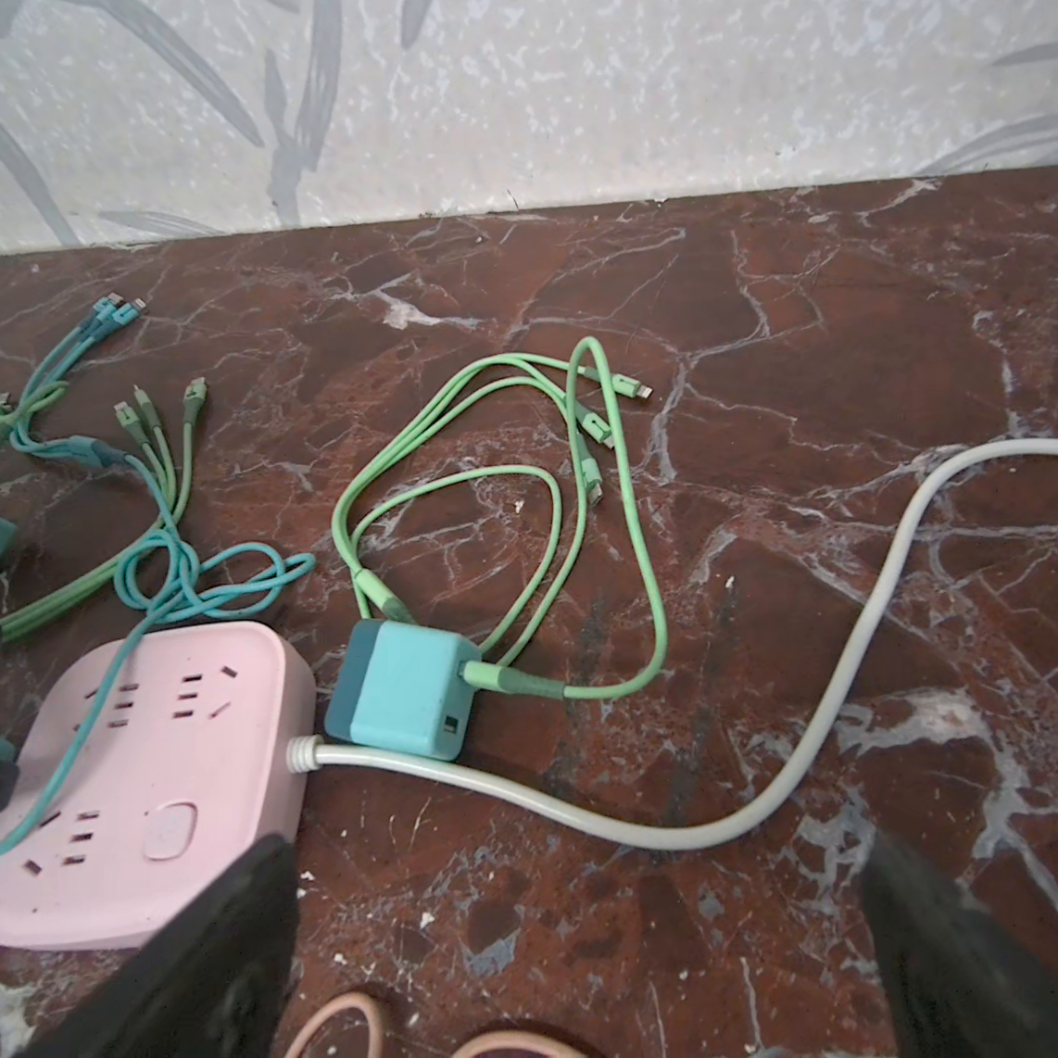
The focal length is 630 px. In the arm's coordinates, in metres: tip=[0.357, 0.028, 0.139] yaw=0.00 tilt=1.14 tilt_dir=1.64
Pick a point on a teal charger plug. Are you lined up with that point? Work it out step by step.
Teal charger plug: at (400, 704)
Spot straight below the gripper: (623, 950)
Error right in the image: about -0.072 m
Error up in the image: about 0.067 m
Image right, in the arm's axes = (cos(yaw), sin(yaw)) = (cos(0.00), sin(0.00)) = (1.000, 0.000)
Image up, in the arm's axes = (-sin(yaw), cos(yaw)) = (0.000, 1.000)
Move = error right * image right + error up * image up = -0.072 * (1.000, 0.000) + 0.067 * (0.000, 1.000) = (-0.072, 0.067) m
Target = tip + move = (0.357, 0.028) + (-0.072, 0.067) = (0.285, 0.095) m
Distance to move = sqrt((-0.072)^2 + 0.067^2) = 0.098 m
Lined up (within 0.02 m)? 0.098 >= 0.02, so no
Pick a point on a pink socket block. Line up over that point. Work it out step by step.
Pink socket block: at (178, 786)
Spot straight below the gripper: (623, 950)
Error right in the image: about -0.147 m
Error up in the image: about 0.044 m
Image right, in the arm's axes = (cos(yaw), sin(yaw)) = (cos(0.00), sin(0.00)) = (1.000, 0.000)
Image up, in the arm's axes = (-sin(yaw), cos(yaw)) = (0.000, 1.000)
Move = error right * image right + error up * image up = -0.147 * (1.000, 0.000) + 0.044 * (0.000, 1.000) = (-0.147, 0.044) m
Target = tip + move = (0.357, 0.028) + (-0.147, 0.044) = (0.210, 0.072) m
Distance to move = sqrt((-0.147)^2 + 0.044^2) = 0.153 m
Already lined up (within 0.02 m)? 0.153 >= 0.02, so no
